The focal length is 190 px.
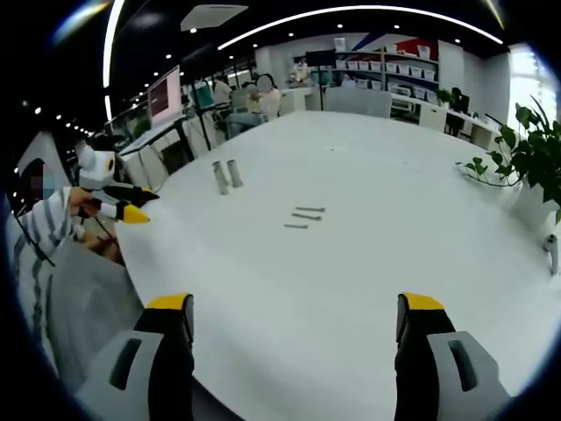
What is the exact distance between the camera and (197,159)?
0.646 metres

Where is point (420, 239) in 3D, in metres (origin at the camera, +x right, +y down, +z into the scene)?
(0.209, 0.041, 0.243)

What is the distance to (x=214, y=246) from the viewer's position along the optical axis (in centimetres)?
29.3

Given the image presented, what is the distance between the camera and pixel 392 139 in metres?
0.572

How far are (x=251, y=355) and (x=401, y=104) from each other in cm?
447.5

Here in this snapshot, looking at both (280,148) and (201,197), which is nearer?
(201,197)

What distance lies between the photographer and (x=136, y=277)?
9.85 inches

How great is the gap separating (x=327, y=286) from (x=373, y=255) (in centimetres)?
8.2

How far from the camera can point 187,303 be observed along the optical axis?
0.061 metres

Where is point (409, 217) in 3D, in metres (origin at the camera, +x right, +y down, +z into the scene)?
(0.215, 0.005, 0.283)

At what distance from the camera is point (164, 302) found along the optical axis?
2.25 inches

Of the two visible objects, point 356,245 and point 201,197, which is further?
point 201,197

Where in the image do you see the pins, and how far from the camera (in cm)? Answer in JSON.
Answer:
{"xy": [234, 174], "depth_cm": 40.7}

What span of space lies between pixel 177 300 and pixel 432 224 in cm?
36.1

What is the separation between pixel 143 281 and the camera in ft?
0.797

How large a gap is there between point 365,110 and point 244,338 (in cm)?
114.8

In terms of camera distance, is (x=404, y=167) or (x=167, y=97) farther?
(x=167, y=97)

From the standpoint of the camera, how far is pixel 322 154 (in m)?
0.502
